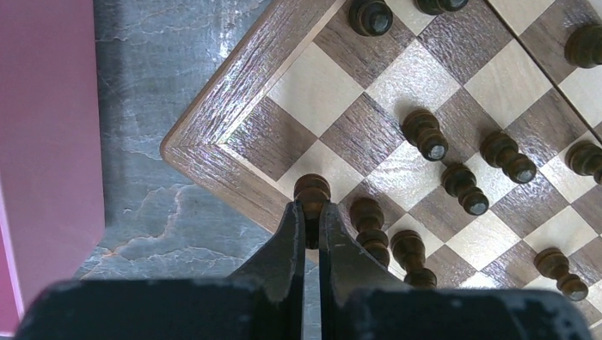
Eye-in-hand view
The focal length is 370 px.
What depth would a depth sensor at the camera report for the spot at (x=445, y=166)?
Depth: 17.5 centimetres.
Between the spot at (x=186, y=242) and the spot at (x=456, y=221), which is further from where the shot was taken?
Looks like the spot at (x=186, y=242).
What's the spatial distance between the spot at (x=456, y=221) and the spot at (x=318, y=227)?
roughly 10.8 centimetres
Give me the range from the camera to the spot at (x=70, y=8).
I'd estimate 14.9 centimetres.
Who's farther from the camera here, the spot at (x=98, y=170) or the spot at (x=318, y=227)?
The spot at (x=98, y=170) sits farther back.
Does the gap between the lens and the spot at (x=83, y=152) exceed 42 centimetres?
Nope
